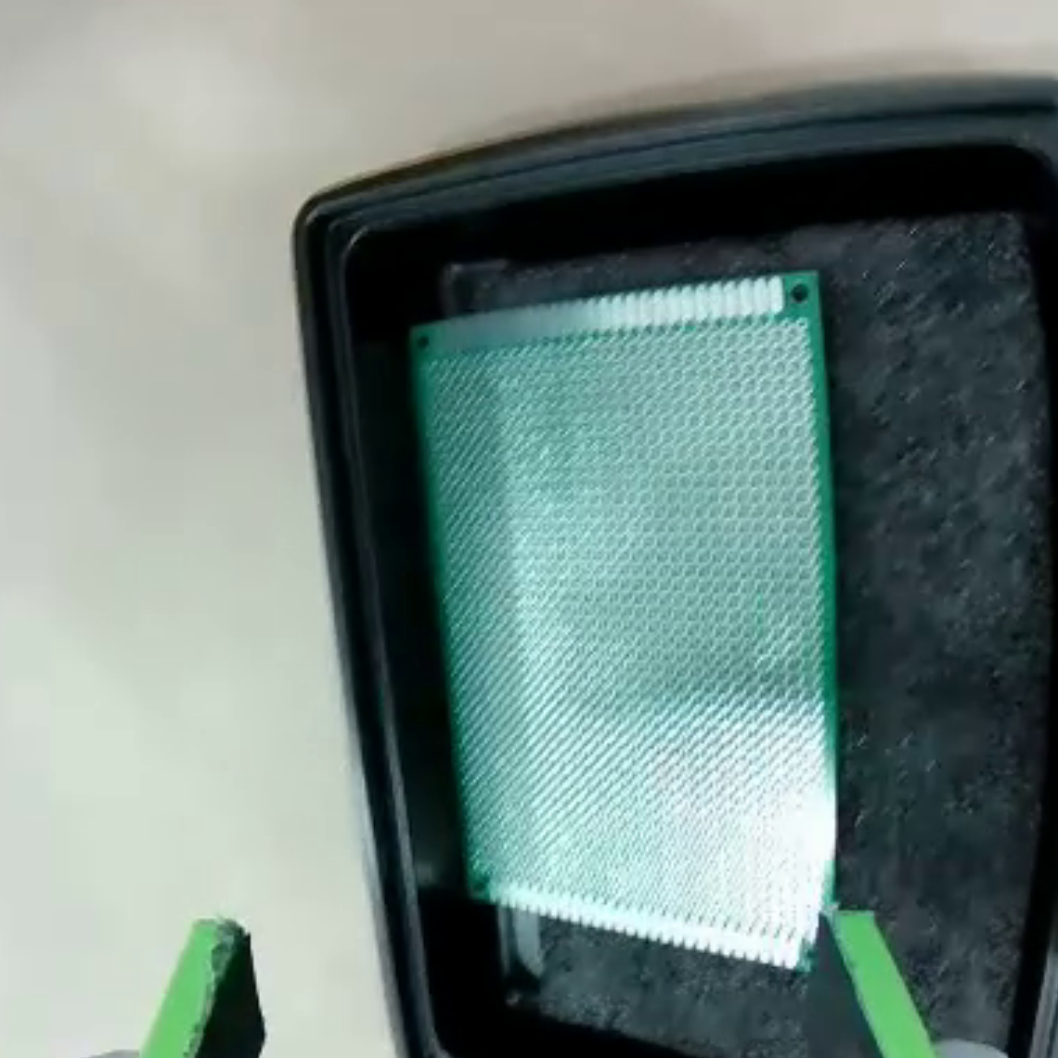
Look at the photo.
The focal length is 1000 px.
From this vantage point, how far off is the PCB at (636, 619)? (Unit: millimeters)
175 millimeters
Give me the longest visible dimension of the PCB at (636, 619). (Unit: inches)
4.8 inches
